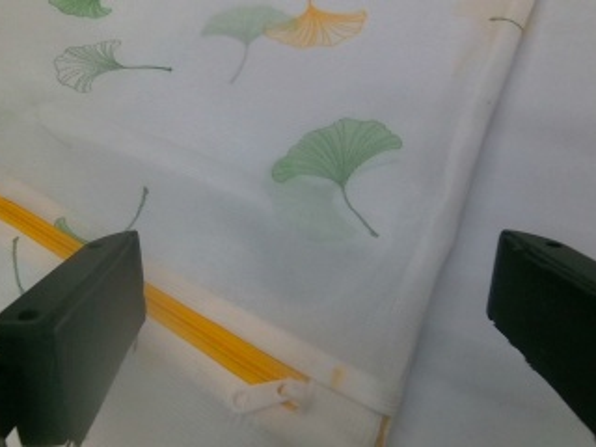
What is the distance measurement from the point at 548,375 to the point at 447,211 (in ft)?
0.27

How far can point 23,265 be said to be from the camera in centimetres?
17.4

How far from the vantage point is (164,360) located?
0.479ft

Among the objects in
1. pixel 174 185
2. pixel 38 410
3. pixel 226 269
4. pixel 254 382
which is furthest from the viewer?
pixel 174 185

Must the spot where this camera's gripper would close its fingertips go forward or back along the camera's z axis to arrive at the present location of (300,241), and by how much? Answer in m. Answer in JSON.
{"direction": "forward", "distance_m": 0.046}

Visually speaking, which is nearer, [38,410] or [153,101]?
[38,410]

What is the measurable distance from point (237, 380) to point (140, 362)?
0.126 ft

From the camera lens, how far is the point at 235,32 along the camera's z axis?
227 millimetres

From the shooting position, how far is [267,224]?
0.17m

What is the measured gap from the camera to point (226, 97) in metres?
0.20

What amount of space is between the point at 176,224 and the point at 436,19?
162mm

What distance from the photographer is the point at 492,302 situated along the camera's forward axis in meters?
0.10

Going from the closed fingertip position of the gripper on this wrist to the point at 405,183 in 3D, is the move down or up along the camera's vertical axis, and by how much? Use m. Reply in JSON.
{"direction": "up", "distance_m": 0.023}

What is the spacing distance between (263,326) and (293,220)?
0.143 ft

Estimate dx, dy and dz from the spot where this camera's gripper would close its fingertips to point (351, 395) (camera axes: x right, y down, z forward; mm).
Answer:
(14, 49, 18)

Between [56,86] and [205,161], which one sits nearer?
[205,161]

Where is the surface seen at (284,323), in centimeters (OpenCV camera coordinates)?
(-0.5, 3.6, 14.5)

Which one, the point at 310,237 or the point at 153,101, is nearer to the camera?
the point at 310,237

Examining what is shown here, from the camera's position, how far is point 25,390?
0.06 m

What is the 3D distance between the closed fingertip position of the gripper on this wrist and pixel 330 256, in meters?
0.04

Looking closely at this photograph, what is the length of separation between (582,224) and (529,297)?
8.1cm

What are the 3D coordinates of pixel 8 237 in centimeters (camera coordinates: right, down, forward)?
(-13.6, 0.7, 18.2)

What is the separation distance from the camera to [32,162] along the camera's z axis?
0.20m

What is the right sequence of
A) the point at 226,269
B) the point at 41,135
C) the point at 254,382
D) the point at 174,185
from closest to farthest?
the point at 254,382
the point at 226,269
the point at 174,185
the point at 41,135

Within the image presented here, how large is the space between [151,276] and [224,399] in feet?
0.19

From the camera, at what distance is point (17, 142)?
0.21 meters

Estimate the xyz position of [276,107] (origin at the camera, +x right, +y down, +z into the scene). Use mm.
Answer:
(-11, -56, 195)
